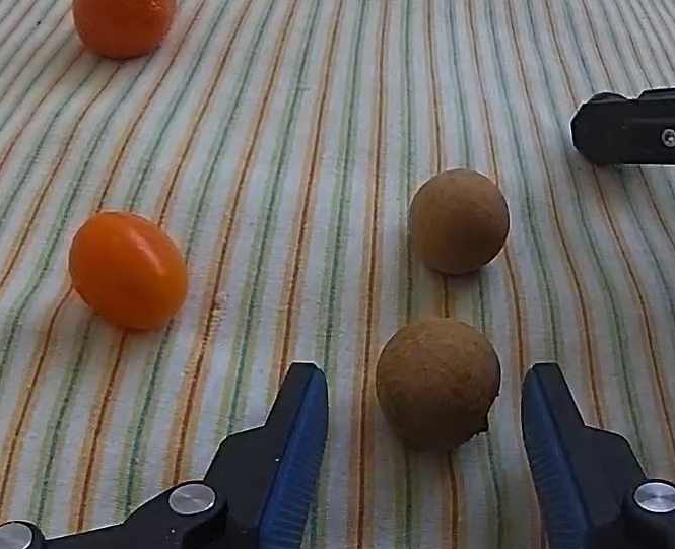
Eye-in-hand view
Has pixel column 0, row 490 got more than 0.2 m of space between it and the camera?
No.
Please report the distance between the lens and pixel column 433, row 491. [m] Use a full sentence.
The distance between the camera and pixel column 433, row 491 comes out to 0.120 m.
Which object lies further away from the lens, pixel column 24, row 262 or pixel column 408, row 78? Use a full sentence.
Of pixel column 24, row 262 and pixel column 408, row 78, the more distant from the viewpoint is pixel column 408, row 78.
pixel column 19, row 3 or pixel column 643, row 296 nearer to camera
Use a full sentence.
Of pixel column 19, row 3 and pixel column 643, row 296, the one in front from the camera's view is pixel column 643, row 296.
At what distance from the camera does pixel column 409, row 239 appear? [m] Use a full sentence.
Pixel column 409, row 239 lies at roughly 0.160 m from the camera.
